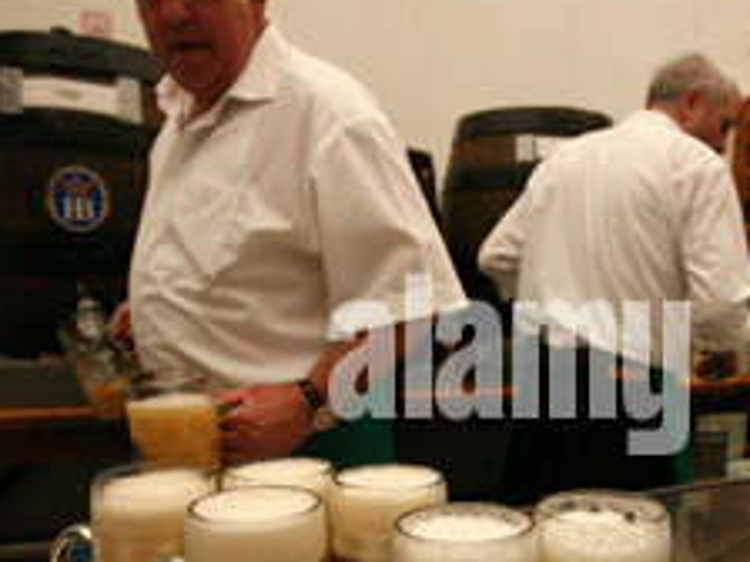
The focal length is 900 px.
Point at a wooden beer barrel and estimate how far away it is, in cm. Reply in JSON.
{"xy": [45, 175], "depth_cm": 163.4}
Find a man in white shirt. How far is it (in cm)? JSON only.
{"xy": [262, 199], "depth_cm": 129.1}
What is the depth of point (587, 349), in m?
1.875
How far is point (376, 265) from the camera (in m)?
1.287
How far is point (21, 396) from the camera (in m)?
1.622
